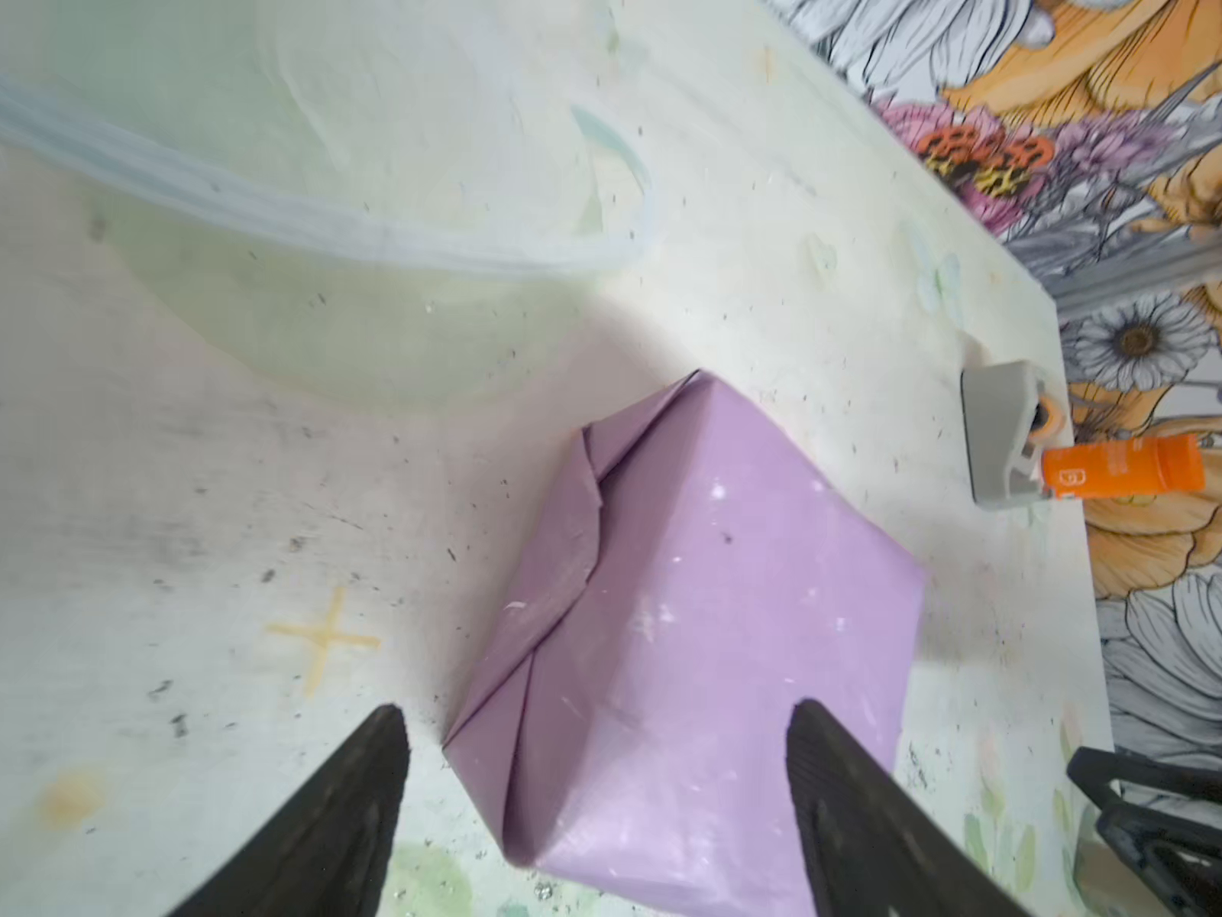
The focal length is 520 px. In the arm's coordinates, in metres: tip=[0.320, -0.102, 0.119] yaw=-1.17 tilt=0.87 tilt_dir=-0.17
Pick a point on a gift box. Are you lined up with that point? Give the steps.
Gift box: at (708, 594)
Spot straight below the gripper: (428, 658)
Error right in the image ≈ 0.065 m
Error up in the image ≈ 0.022 m
Image right, in the arm's axes = (cos(yaw), sin(yaw)) = (cos(-1.17), sin(-1.17)) = (0.390, -0.921)
Image up, in the arm's axes = (-sin(yaw), cos(yaw)) = (0.921, 0.390)
Move = error right × image right + error up × image up = 0.065 × (0.390, -0.921) + 0.022 × (0.921, 0.390) = (0.046, -0.051) m
New position = tip + move = (0.320, -0.102) + (0.046, -0.051) = (0.366, -0.153) m
Distance to move = √(0.046² + (-0.051)²) = 0.069 m
Lined up (within 0.02 m)? 0.069 ≥ 0.02, so no
